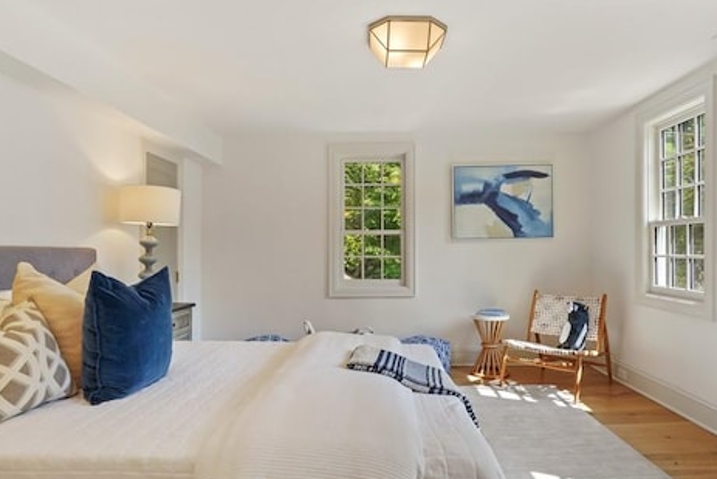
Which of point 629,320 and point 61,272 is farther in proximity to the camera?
point 629,320

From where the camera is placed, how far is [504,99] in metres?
3.39

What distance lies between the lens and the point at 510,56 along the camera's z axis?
2595 millimetres

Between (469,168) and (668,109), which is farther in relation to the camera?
(469,168)

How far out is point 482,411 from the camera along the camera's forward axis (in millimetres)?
3097

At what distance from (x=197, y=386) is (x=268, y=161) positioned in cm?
315

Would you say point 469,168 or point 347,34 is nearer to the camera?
point 347,34

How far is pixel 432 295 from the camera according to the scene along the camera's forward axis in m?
4.44

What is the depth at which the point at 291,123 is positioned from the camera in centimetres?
408

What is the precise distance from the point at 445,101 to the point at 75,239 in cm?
278

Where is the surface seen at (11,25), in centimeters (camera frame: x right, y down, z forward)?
(-155, -96, 199)

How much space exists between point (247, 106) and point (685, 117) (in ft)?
10.9

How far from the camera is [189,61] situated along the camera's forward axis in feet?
8.85

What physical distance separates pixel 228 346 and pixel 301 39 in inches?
67.6

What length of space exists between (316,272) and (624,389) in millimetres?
2954

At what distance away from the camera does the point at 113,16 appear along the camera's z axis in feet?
7.13

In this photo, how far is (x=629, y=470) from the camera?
7.42 ft

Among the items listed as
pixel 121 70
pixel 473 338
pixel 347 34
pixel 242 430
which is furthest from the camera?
pixel 473 338

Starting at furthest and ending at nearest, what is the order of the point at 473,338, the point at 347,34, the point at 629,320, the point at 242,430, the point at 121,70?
the point at 473,338 > the point at 629,320 > the point at 121,70 > the point at 347,34 > the point at 242,430

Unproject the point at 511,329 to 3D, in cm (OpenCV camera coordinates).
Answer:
(157, 91, 441)

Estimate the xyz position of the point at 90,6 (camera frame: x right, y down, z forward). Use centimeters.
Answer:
(-126, -110, 209)

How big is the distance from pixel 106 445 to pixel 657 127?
4032 millimetres

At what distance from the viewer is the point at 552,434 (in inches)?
106
